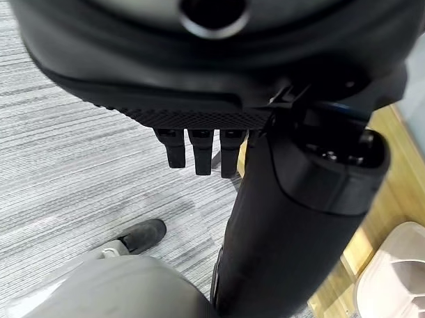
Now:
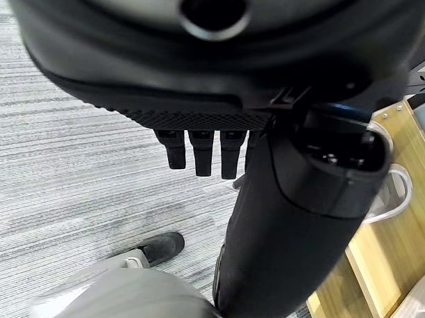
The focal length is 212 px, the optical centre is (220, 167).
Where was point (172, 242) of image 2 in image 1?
[153, 229]
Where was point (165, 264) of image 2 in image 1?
[149, 250]
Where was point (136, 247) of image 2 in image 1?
[116, 238]
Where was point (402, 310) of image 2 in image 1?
[373, 263]
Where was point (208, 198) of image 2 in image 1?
[186, 181]
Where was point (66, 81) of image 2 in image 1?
on the gripper
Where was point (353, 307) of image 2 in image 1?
hidden
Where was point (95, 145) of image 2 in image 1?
[56, 139]
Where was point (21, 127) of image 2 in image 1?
out of view
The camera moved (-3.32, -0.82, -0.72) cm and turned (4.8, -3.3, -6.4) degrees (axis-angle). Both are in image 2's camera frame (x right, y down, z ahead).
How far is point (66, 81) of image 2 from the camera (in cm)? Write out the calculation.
Match in image 1: it moves with the camera, so can't triangulate
Estimated depth ≈ 5.4 cm
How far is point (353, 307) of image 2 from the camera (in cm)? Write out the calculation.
Match in image 1: hidden, so can't triangulate
Estimated depth ≈ 50.9 cm
